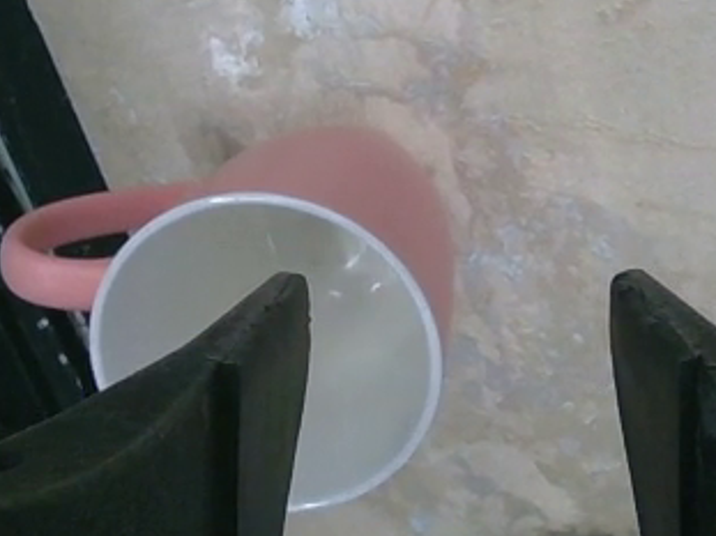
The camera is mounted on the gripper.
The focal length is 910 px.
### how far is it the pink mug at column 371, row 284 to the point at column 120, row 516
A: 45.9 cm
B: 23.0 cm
B

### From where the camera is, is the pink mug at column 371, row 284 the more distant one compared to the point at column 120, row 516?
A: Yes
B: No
A

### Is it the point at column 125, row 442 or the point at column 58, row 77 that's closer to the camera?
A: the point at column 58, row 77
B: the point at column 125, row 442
B

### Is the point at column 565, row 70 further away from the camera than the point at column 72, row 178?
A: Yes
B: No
B

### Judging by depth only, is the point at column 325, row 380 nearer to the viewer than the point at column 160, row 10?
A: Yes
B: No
A

